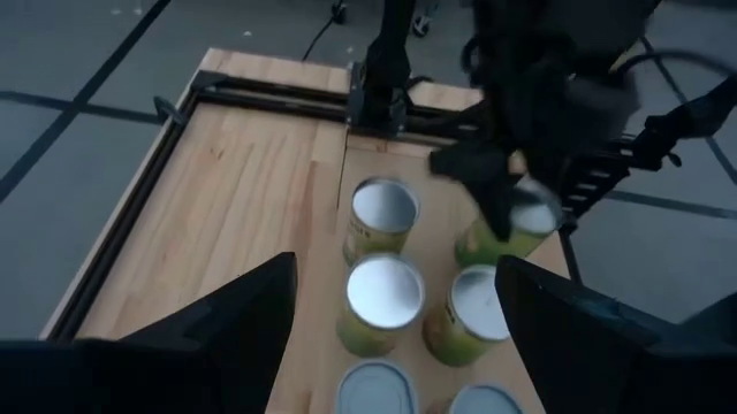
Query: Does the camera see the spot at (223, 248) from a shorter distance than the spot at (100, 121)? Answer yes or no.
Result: yes
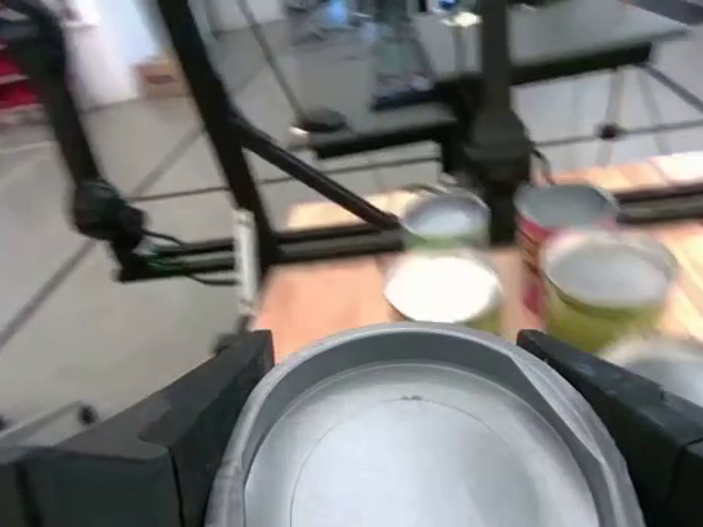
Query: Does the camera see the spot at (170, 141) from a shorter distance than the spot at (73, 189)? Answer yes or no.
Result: no
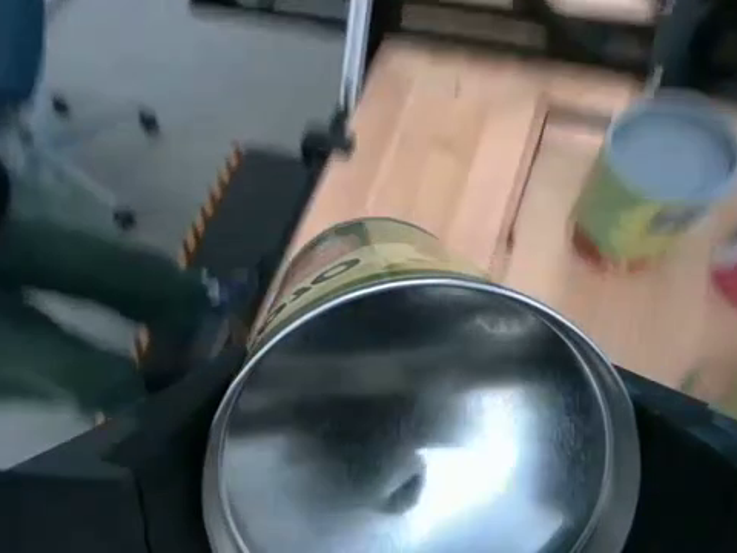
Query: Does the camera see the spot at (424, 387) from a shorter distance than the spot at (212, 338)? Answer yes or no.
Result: yes
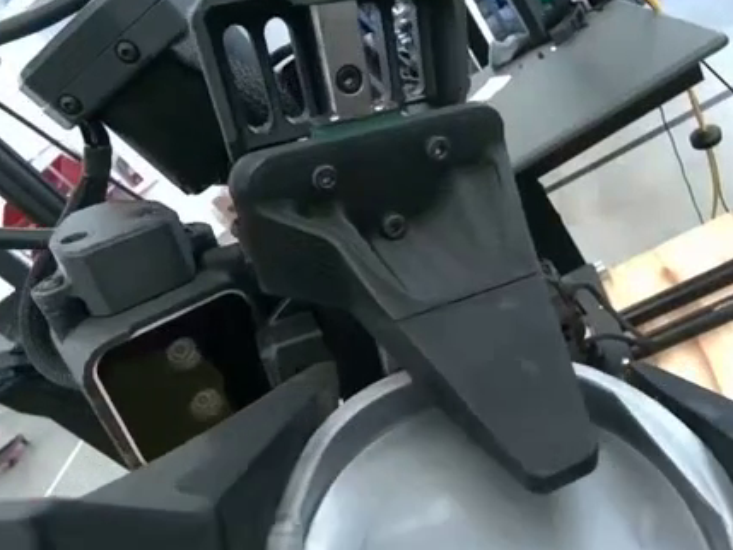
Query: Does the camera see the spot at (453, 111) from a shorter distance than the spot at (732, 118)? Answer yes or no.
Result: yes
